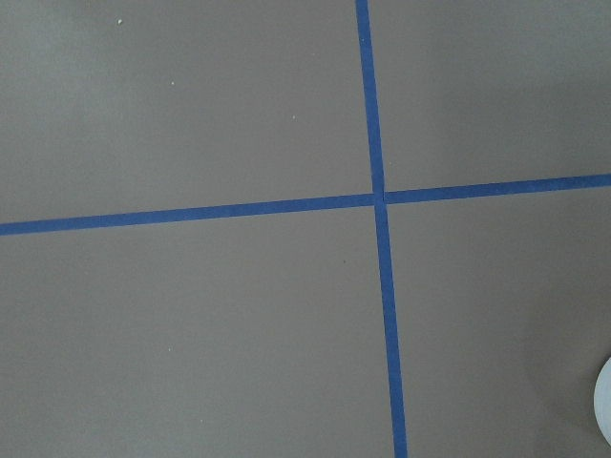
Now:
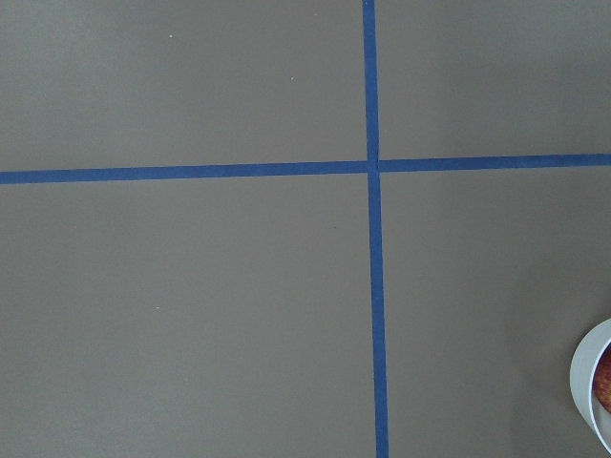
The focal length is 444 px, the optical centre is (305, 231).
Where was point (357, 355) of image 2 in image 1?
[374, 390]
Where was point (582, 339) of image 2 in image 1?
[604, 363]
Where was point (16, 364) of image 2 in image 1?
[34, 414]
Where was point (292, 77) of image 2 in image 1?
[294, 116]
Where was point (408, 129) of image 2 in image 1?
[412, 160]
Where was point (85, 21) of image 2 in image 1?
[89, 73]
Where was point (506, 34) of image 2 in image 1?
[504, 61]
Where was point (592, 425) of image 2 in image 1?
out of view
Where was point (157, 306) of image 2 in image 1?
[170, 350]
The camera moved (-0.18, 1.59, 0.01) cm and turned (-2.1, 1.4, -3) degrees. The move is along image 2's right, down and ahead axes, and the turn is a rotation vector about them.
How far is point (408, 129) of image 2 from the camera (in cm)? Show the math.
In image 1: (412, 160)
Lens distortion: small
With the camera's turn undone = (412, 160) rotated by (2.1, -1.4, 3) degrees = (405, 149)
Disparity in y = 149 - 129 = 20 px
Pixels from centre = 149 - 231 = -82 px
Depth = (focal length * move down - pixels from centre * move ahead) / disparity = (444 * 1.59 - (-82) * 0.01) / 20 = (705.96 - (-0.82)) / 20 = 706.78 / 20 = 35.3 cm
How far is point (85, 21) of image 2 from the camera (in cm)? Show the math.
In image 1: (89, 73)
Lens distortion: small
With the camera's turn undone = (89, 73) rotated by (2.1, -1.4, 3) degrees = (81, 41)
Disparity in y = 41 - 21 = 20 px
Pixels from centre = 41 - 231 = -190 px
Depth = (focal length * move down - pixels from centre * move ahead) / disparity = (444 * 1.59 - (-190) * 0.01) / 20 = (705.96 - (-1.9)) / 20 = 707.86 / 20 = 35.4 cm
